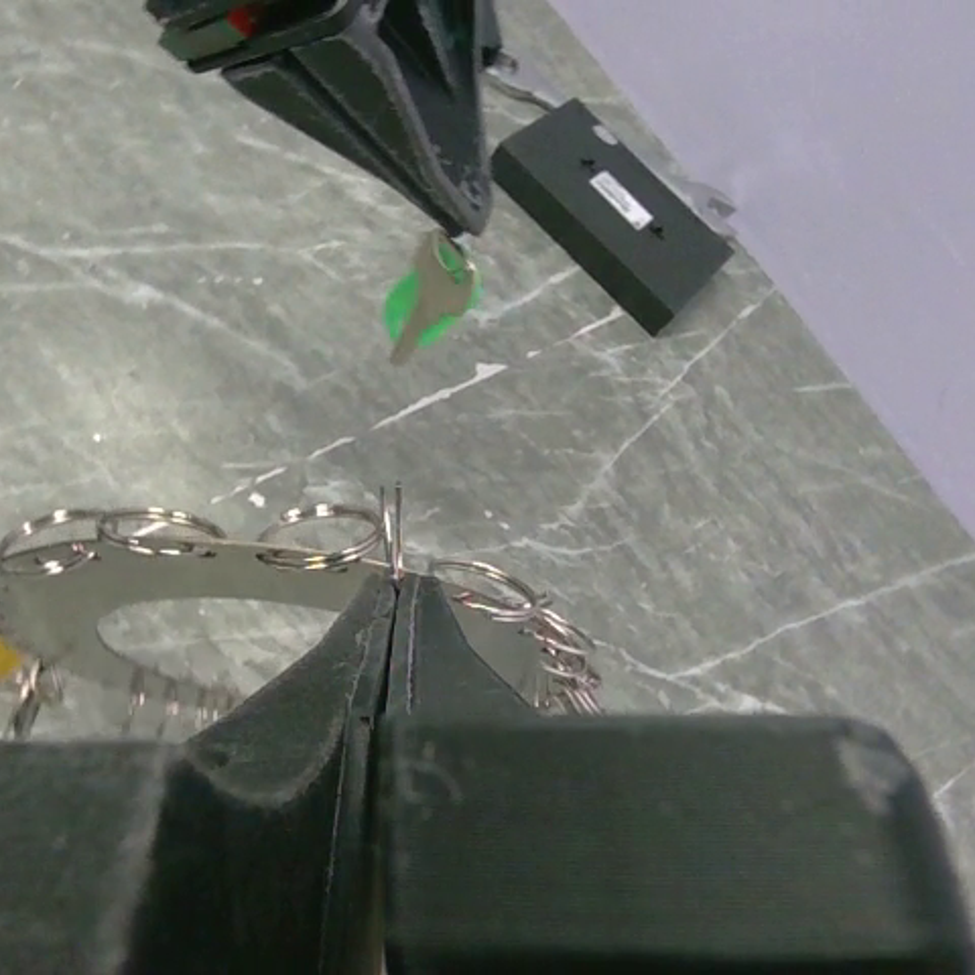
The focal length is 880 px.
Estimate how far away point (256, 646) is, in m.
0.383
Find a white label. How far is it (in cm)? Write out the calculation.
Pixel: (616, 193)
Opposite edges: (595, 174), (646, 226)
Apparent size = sqrt((646 - 595)^2 + (226 - 174)^2) = 73 px
Actual size ≈ 4.9 cm
Distance from the camera = focal length * actual size / apparent size = 880 * 4.9 / 73 = 59.1 cm
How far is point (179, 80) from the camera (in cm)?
50.9
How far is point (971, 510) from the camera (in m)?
0.630
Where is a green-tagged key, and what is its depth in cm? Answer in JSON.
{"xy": [437, 293], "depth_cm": 26.6}
